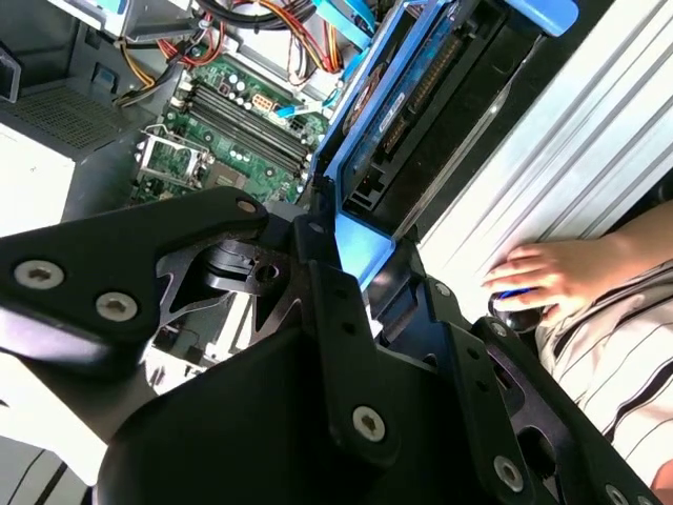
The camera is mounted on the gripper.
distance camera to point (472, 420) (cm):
7.5
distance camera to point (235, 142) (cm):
44.3
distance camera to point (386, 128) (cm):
13.7
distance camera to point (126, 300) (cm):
6.8
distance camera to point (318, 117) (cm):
42.8
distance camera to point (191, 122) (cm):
43.8
